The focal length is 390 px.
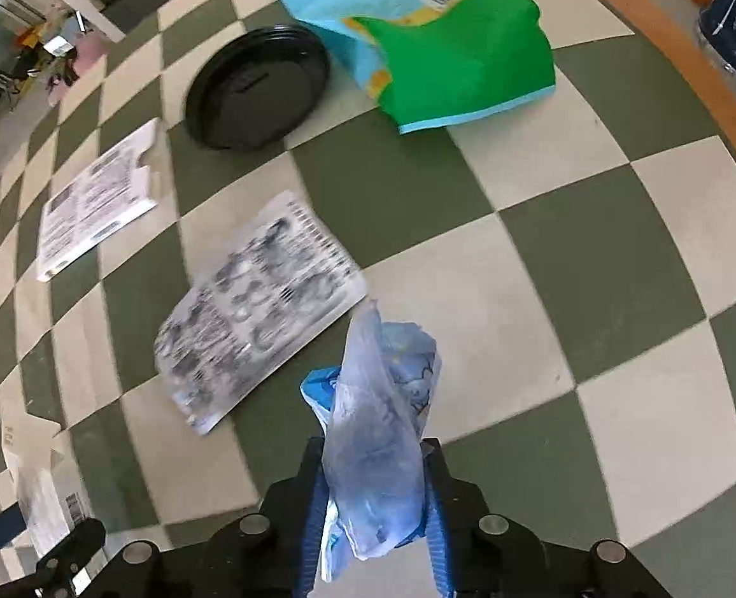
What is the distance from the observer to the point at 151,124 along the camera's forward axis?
0.796ft

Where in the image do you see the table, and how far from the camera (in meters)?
(598,222), 0.158 meters

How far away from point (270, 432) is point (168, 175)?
0.178m

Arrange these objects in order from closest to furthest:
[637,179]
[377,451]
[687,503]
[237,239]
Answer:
[377,451]
[687,503]
[637,179]
[237,239]

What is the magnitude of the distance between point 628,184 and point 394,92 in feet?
0.390

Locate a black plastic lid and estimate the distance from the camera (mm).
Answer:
(254,88), 214 mm

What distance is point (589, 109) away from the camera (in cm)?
16.8

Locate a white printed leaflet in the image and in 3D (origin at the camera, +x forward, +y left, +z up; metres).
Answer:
(96,203), at (0.243, 0.206, 0.081)

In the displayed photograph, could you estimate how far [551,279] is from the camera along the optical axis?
159 millimetres

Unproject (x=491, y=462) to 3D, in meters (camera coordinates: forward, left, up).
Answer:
(0.150, -0.053, -0.068)

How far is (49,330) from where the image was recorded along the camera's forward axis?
242mm

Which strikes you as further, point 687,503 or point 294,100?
point 294,100

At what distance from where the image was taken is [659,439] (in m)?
0.131

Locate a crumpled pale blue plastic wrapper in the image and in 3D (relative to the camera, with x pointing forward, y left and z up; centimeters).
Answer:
(382, 426), at (9.9, -0.4, -3.3)

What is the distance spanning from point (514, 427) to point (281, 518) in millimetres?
110

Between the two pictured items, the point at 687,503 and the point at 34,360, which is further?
the point at 34,360

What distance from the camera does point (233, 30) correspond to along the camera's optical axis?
246 millimetres

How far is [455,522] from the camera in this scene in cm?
7.7

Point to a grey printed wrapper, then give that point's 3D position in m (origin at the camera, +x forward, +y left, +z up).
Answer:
(254, 312), at (0.189, 0.056, -0.006)

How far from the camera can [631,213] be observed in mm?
154

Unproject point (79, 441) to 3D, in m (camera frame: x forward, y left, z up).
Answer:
(0.214, 0.210, -0.095)

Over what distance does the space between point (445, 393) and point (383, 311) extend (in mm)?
45
